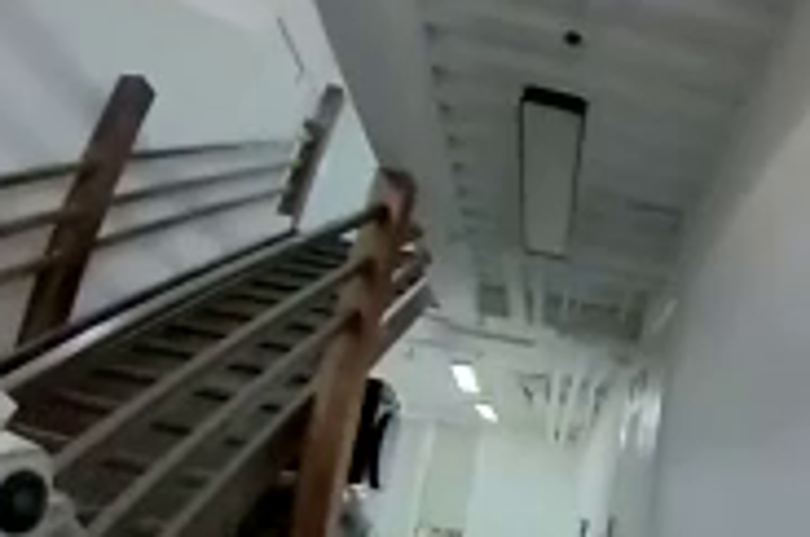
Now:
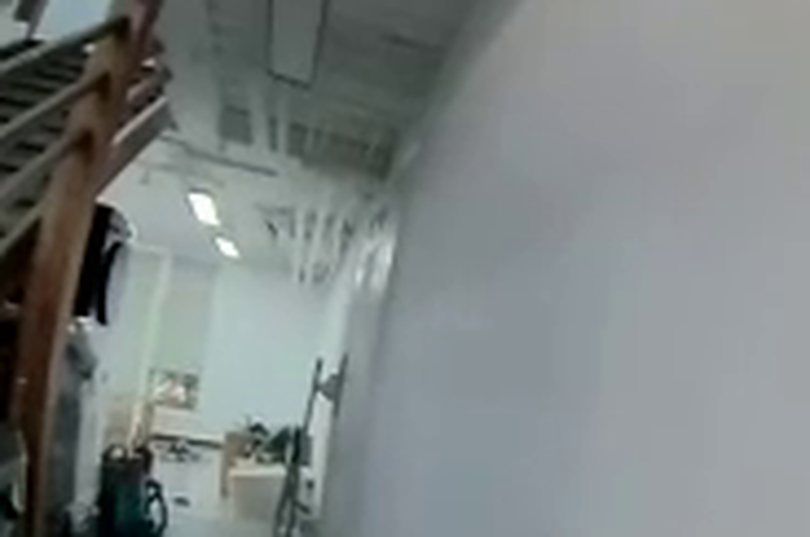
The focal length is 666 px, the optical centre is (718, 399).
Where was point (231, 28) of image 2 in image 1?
[482, 210]
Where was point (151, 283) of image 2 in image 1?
[417, 447]
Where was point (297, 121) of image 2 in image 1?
[552, 292]
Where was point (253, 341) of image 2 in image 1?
[514, 499]
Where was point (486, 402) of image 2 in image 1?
out of view
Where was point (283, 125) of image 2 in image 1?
[539, 298]
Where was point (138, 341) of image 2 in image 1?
[406, 501]
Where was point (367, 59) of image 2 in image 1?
[616, 227]
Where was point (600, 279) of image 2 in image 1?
out of view
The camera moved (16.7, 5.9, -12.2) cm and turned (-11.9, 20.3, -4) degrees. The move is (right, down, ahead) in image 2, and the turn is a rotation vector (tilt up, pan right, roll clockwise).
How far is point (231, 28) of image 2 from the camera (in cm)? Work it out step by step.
Match in image 1: (482, 210)
Lens distortion: too large to triangulate
Depth by eye: about 252.1 cm
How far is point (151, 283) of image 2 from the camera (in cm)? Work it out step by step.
Match in image 1: (417, 447)
Lens distortion: too large to triangulate
Depth by eye: about 320.2 cm
